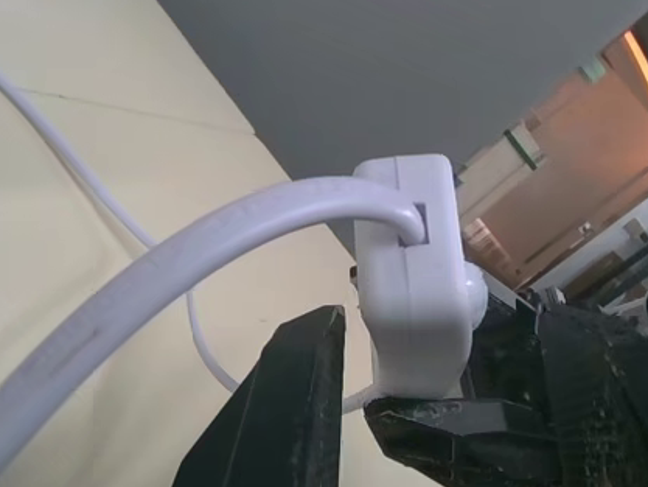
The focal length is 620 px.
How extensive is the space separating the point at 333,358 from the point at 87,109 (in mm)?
363

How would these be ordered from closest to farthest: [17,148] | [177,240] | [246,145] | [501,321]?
[177,240]
[501,321]
[17,148]
[246,145]

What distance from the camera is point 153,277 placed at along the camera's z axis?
0.223 ft

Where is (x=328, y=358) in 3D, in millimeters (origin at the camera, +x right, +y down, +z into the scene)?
(1, 15, 82)

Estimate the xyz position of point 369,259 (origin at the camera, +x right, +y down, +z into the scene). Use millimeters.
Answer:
(7, 2, 90)

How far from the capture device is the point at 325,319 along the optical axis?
0.284 ft

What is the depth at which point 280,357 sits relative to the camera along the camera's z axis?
0.08 metres

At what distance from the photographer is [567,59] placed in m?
0.68

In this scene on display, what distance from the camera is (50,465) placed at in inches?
8.73

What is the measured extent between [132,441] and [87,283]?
0.274 ft

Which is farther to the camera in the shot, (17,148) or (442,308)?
(17,148)

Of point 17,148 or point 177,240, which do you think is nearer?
point 177,240

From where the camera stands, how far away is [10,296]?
26.0 centimetres

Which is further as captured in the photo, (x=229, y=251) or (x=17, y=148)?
(x=17, y=148)

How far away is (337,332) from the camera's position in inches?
3.48

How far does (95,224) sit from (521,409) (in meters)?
0.26

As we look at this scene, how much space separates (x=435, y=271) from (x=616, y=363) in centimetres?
2.8

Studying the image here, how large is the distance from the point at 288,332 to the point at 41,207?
264 mm

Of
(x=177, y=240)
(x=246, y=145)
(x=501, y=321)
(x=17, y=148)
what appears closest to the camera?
(x=177, y=240)

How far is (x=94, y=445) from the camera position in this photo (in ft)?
0.79

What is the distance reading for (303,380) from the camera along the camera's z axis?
0.07m

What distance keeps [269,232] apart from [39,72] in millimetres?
365

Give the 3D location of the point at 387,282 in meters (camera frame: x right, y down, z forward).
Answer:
(0.009, 0.006, 0.088)
